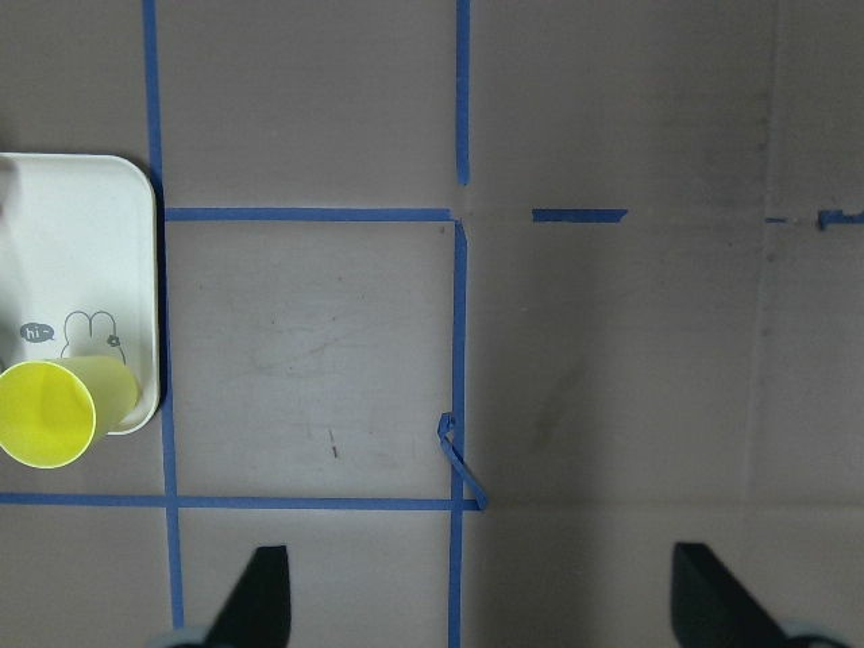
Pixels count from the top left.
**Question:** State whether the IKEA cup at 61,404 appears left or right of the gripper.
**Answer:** Left.

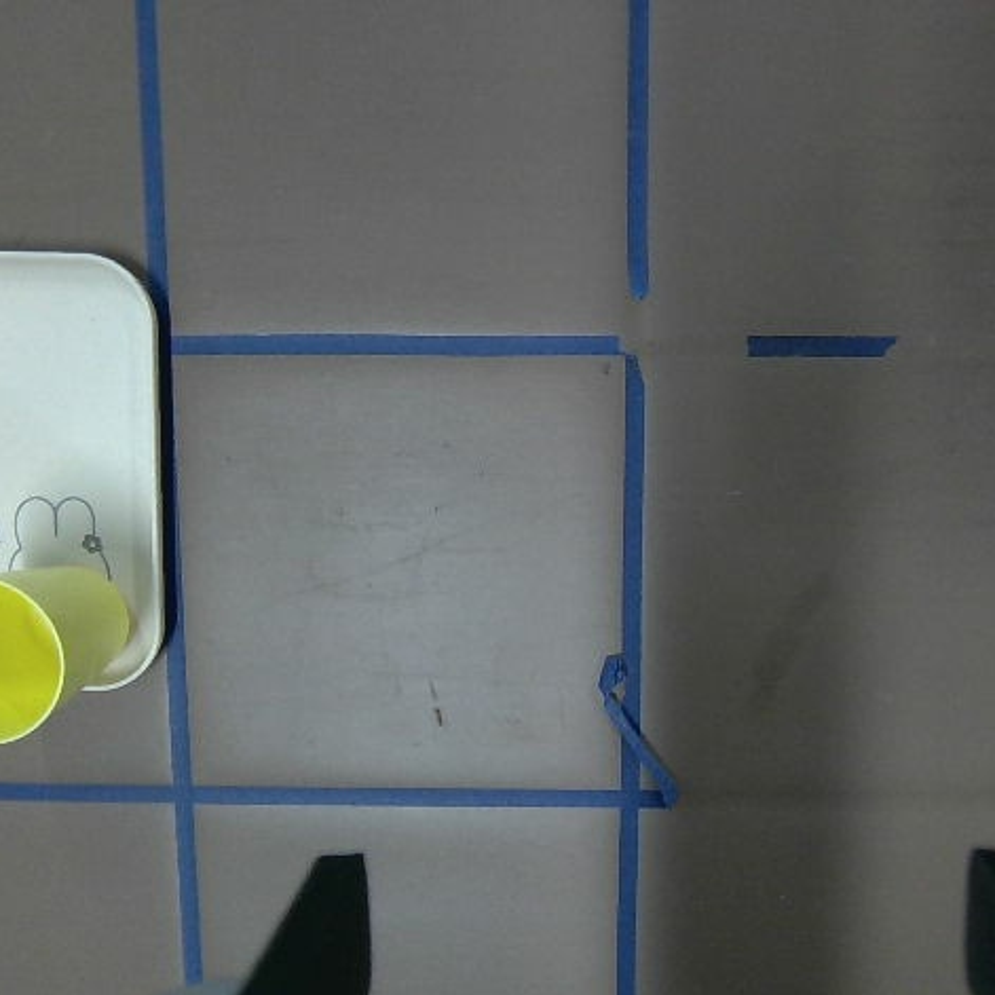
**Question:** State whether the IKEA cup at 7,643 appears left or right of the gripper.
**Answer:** Left.

